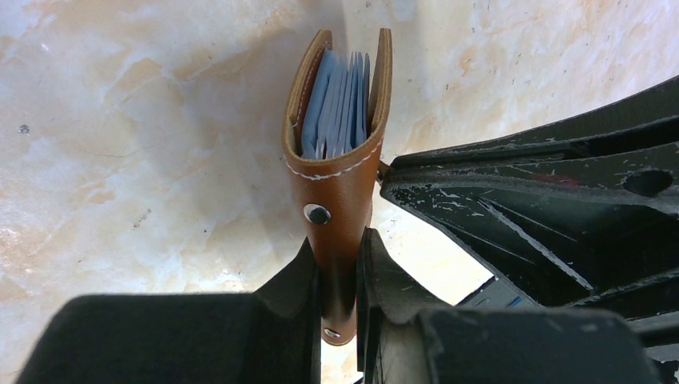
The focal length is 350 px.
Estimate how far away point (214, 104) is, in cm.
12.9
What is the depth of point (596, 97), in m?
0.29
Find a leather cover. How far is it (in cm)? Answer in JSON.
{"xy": [333, 183], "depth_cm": 7.8}
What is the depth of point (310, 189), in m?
0.08
